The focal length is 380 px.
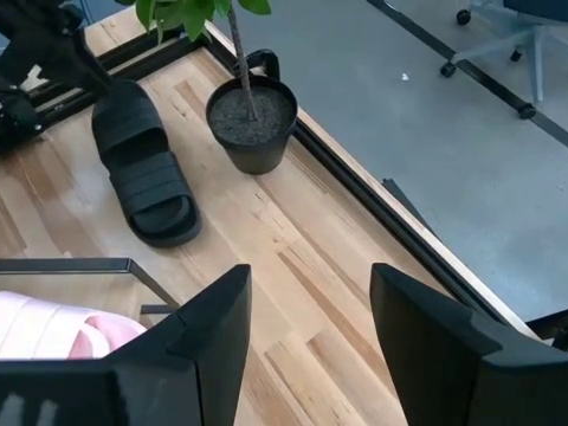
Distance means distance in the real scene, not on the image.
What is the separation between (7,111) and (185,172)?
0.282m

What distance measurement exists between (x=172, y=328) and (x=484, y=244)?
161.8 cm

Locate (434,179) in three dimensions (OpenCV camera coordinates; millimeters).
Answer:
(630, -141, 1613)

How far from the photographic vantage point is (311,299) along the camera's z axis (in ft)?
1.614

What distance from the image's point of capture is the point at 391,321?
0.091m

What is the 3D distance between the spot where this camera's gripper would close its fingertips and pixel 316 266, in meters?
0.408

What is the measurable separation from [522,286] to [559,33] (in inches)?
56.74

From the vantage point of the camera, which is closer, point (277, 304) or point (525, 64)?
point (277, 304)

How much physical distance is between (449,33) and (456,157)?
2.654 feet

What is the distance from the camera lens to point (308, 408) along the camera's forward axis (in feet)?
1.433

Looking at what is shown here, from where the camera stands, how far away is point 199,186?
569 millimetres

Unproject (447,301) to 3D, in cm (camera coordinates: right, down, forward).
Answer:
(3.4, 1.8, 8.1)

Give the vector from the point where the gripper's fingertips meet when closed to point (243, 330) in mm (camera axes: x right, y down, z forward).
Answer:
(-19, 9, -18)

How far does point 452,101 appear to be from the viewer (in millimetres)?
1808

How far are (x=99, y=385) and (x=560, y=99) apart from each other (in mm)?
2277

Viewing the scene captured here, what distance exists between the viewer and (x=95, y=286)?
348 millimetres

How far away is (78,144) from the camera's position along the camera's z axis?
0.604m

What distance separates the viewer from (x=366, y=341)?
469 millimetres

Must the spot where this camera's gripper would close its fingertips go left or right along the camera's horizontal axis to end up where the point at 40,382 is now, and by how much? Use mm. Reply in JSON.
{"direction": "left", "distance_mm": 32}

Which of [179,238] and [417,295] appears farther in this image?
[179,238]

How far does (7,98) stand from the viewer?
0.566 metres

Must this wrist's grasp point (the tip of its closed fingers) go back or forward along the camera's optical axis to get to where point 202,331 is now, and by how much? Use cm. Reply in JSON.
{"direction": "back", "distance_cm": 4.3}

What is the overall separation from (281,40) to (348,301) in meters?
1.827

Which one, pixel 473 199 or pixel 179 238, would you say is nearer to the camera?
pixel 179 238

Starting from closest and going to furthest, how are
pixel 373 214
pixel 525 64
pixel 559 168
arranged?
pixel 373 214
pixel 559 168
pixel 525 64

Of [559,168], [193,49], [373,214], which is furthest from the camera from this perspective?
[559,168]

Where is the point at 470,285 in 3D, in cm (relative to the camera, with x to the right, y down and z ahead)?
(23.6, 9.2, 48.7)
